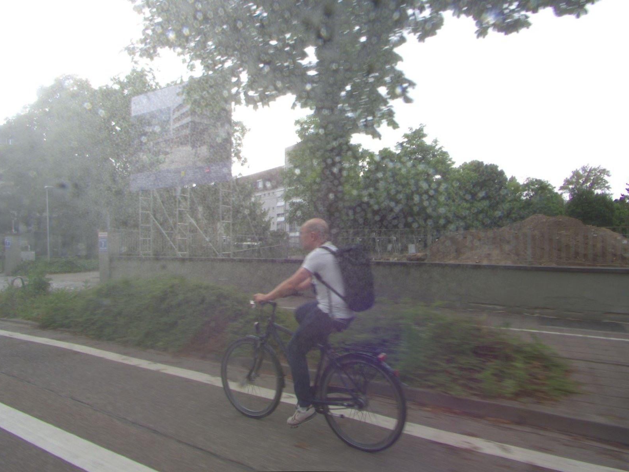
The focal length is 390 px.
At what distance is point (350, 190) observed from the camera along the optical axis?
19.9ft

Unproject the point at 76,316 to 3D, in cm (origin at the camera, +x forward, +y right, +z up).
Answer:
(732, -464, -150)

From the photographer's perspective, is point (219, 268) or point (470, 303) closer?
point (470, 303)

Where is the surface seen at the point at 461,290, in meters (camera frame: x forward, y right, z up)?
(8.50, 3.20, -1.15)

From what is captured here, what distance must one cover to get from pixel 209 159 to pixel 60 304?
662cm

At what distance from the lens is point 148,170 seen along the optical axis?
46.8ft

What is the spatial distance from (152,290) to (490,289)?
680cm

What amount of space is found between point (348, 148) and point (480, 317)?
178 inches

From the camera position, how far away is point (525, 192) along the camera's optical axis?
2961 inches

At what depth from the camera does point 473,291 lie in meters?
8.38

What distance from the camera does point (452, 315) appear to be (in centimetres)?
803

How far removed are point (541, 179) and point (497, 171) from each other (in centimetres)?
1715

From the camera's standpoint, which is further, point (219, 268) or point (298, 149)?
point (219, 268)

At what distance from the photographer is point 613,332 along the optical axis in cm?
654

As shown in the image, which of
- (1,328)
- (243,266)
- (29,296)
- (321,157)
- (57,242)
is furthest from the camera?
(57,242)

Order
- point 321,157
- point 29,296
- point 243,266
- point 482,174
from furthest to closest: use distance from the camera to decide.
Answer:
point 482,174
point 243,266
point 29,296
point 321,157

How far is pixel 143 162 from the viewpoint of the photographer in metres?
14.4

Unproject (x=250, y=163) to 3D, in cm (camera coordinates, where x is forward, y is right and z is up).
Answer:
(3181, -529, 574)

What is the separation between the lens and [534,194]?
7405cm

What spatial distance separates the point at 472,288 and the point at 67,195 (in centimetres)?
2800

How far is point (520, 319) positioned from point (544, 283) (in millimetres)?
857

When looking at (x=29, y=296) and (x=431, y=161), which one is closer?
(x=29, y=296)

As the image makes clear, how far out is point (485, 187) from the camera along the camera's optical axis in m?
77.3
